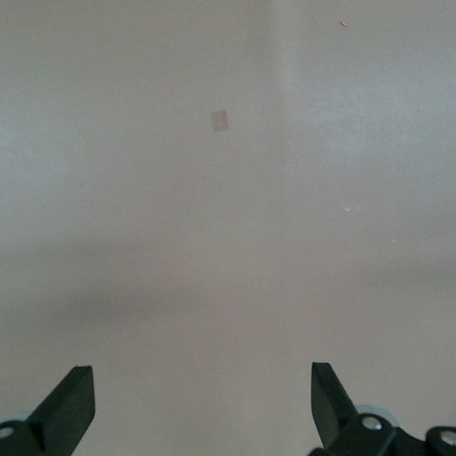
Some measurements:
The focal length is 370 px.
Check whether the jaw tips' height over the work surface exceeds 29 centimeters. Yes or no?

yes

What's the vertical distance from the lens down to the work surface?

58.2 centimeters

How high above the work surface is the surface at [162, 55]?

0.0 centimeters

